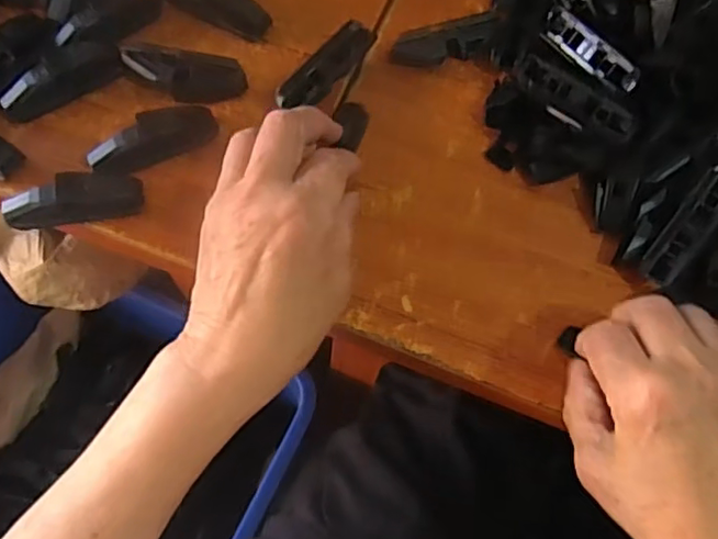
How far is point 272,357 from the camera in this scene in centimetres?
30.5

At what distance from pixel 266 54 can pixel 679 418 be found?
317 mm

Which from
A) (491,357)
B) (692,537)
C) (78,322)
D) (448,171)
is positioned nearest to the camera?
(692,537)

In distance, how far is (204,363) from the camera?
0.30 m

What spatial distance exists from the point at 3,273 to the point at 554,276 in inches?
17.35

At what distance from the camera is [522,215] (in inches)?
15.21

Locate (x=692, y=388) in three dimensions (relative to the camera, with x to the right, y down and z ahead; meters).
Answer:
(0.138, 0.049, 0.268)

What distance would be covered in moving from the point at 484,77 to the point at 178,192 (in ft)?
0.67

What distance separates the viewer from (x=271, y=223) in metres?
0.29

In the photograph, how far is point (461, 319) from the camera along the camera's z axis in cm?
36.2

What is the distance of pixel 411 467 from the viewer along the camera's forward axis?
0.41m

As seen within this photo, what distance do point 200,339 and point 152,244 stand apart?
0.09 m

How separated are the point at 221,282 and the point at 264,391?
56 mm

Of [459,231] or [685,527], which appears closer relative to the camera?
[685,527]

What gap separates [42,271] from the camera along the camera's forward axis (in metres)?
0.55

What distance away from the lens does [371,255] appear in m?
0.37

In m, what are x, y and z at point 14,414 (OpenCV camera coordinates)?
(-0.419, 0.177, 0.802)

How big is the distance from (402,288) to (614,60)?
0.597ft

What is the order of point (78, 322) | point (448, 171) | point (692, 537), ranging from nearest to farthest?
point (692, 537) < point (448, 171) < point (78, 322)

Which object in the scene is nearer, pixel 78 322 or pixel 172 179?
pixel 172 179

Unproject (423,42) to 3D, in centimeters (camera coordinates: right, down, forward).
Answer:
(4.0, -14.3, 41.2)

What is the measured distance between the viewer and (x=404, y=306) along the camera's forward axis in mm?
362

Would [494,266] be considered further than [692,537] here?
Yes
